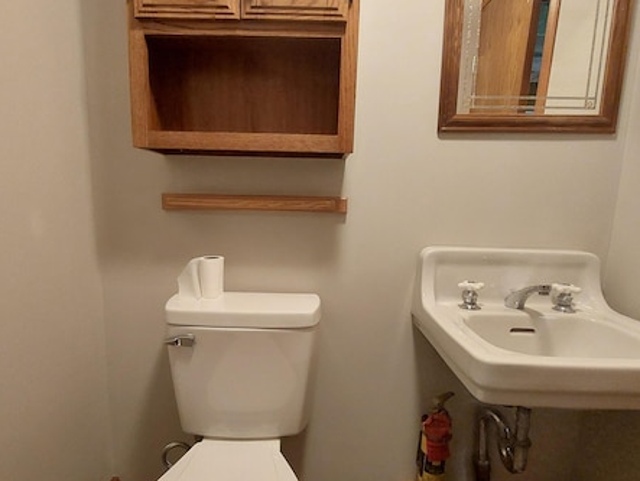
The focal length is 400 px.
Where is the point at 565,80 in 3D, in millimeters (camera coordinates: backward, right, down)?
(-1124, 668, -432)

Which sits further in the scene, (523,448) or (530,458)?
(530,458)

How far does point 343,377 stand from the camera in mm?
1216

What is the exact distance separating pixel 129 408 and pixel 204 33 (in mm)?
1100

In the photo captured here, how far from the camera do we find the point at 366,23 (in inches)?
43.4

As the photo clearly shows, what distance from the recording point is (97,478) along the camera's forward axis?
3.84 ft

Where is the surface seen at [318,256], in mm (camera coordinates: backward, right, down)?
(-1178, -5, 51)

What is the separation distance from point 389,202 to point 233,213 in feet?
1.48

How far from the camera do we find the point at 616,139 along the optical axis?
1126 millimetres

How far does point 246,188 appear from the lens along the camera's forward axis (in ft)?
3.80

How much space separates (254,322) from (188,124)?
0.59m

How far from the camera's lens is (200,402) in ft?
3.34

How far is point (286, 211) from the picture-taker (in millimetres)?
1159

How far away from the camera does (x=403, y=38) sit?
111 cm

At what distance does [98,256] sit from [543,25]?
4.58 ft

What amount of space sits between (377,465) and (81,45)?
1.49 meters

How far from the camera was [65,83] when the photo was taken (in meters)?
1.02

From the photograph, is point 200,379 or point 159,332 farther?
point 159,332

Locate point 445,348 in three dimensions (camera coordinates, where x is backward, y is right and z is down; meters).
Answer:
(-0.89, 0.28, 0.25)

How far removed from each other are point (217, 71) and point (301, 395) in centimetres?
91
